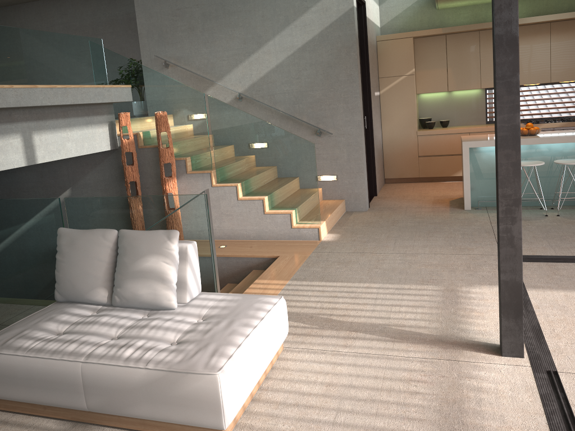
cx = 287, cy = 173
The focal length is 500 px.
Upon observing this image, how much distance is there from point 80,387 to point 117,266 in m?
0.85

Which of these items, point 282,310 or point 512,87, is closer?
point 512,87

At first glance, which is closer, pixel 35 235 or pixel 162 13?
pixel 35 235

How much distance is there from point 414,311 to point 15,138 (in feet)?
13.1

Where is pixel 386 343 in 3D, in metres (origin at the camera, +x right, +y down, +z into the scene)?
(0.65, 1.11, 3.25)

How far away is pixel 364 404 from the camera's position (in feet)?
8.64

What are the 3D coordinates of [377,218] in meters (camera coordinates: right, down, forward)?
(1.17, 0.58, 6.47)

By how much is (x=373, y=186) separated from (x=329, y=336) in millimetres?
4630

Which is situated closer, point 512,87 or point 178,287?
point 512,87

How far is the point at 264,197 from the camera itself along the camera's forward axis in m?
5.82

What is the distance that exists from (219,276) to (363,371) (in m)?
2.87

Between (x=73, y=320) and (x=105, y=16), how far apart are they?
913cm

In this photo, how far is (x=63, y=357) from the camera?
2610 millimetres

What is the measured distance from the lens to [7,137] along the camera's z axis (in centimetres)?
473

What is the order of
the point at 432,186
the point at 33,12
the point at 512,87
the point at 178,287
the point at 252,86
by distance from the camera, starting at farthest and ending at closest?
the point at 33,12 → the point at 432,186 → the point at 252,86 → the point at 178,287 → the point at 512,87

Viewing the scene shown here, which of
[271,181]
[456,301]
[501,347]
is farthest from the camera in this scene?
[271,181]

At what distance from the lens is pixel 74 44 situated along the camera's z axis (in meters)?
5.51

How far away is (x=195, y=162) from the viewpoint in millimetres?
6118

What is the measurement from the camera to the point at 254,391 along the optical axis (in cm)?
278

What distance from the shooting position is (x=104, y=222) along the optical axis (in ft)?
13.4

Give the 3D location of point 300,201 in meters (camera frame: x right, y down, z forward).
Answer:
(0.15, 0.33, 5.79)

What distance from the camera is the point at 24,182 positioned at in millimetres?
6888

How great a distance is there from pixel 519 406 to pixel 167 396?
1757 mm
